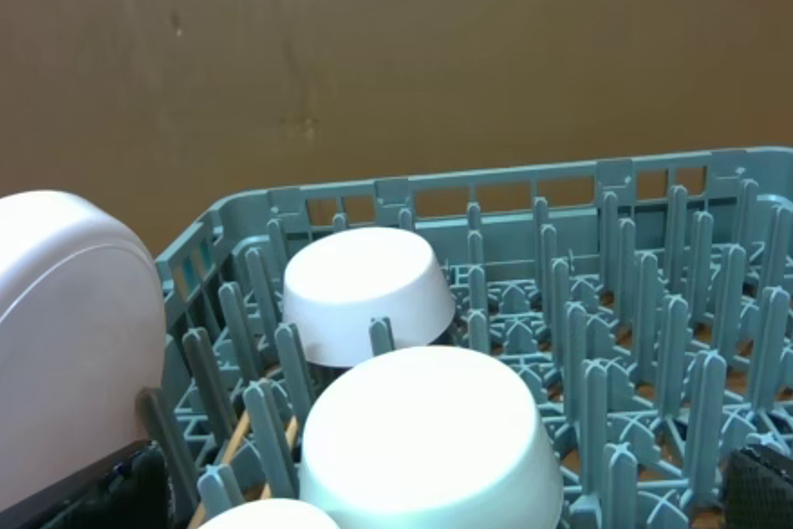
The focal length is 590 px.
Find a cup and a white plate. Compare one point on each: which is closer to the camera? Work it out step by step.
Cup: at (429, 468), depth ~ 21.3 cm
White plate: at (20, 325), depth ~ 17.8 cm
Compare the depths: 17.8 < 21.3
Closer to the camera: white plate
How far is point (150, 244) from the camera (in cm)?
63.5
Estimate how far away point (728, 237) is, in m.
0.497
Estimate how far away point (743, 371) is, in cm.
37.4
